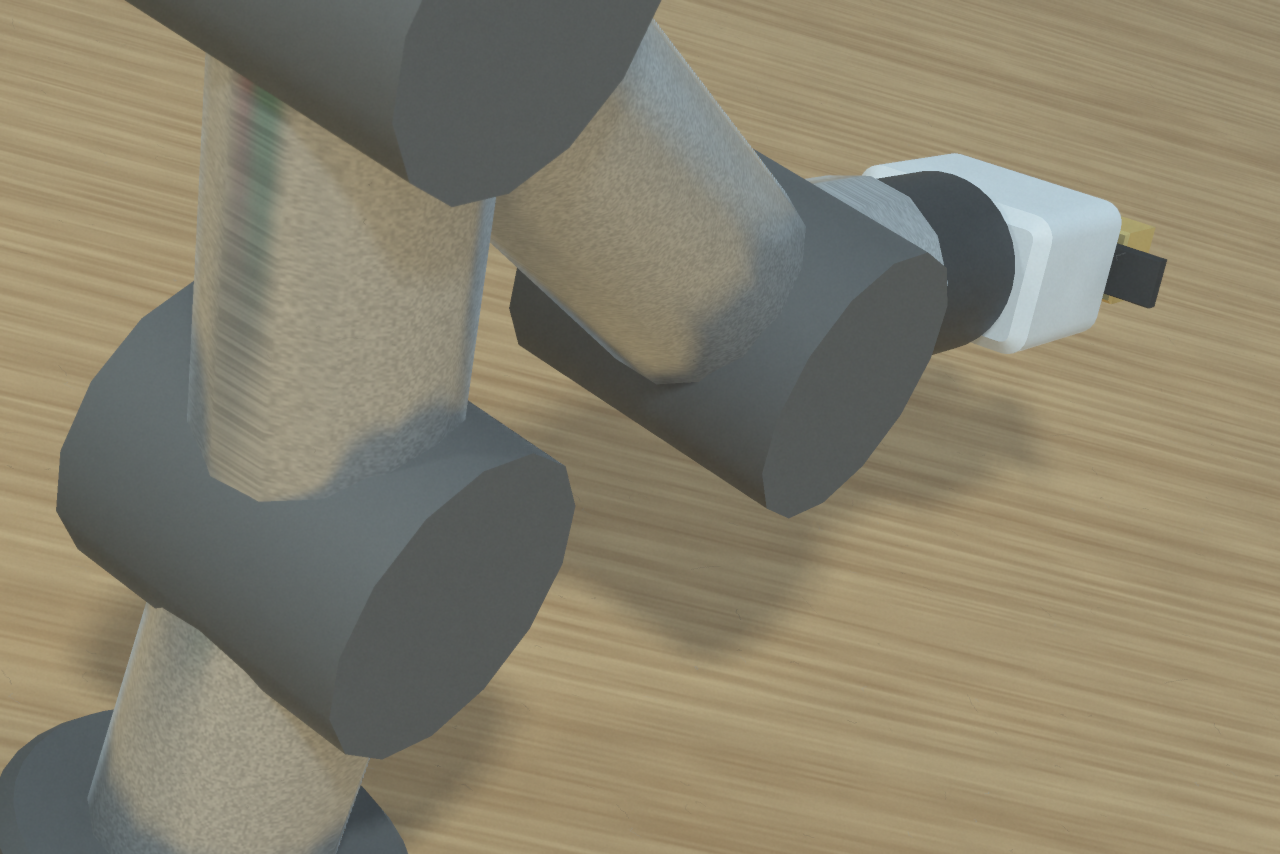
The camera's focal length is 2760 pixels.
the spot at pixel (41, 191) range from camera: 1.003 m
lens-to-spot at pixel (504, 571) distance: 0.611 m
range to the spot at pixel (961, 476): 1.053 m
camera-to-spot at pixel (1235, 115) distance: 1.602 m
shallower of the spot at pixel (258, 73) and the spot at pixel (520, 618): The spot at pixel (258, 73)
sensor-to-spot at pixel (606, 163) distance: 0.576 m
